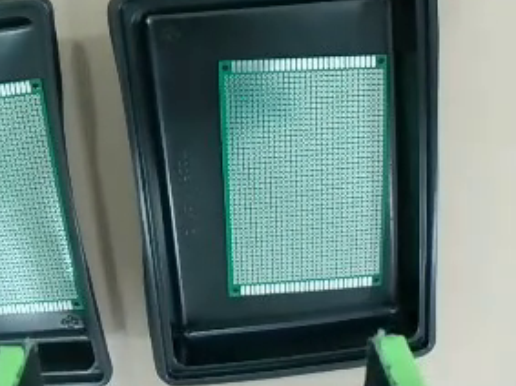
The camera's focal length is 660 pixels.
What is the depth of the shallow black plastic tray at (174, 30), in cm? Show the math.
Real size ≈ 13.3 cm
Opposite edges: (139, 188), (434, 154)
Apparent size = √((434 - 139)² + (188 - 154)²) = 297 px
Depth = focal length · real size / apparent size = 660 · 13.3 / 297 = 29.6 cm
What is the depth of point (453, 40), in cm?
30.1
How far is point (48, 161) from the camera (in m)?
0.306
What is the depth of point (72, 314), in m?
0.330
